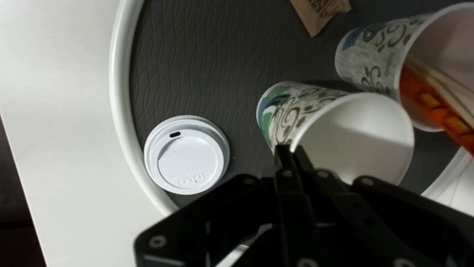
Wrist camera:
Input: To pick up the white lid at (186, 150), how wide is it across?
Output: That'd be about 90 mm.
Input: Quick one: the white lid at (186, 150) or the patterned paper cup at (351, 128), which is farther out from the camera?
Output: Farther: the white lid
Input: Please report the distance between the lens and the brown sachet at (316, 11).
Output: The depth is 265 mm.
